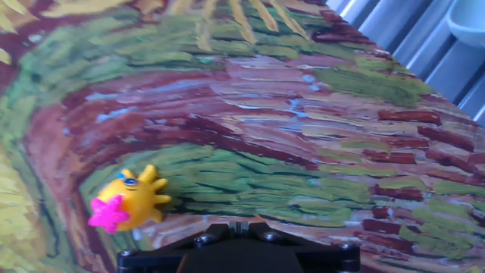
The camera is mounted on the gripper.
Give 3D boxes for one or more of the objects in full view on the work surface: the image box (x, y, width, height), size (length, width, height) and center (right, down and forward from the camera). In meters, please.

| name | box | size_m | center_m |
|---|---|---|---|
| yellow octopus toy | [88, 165, 83, 69] | [0.047, 0.046, 0.066] | [-0.093, 0.053, 0.300] |

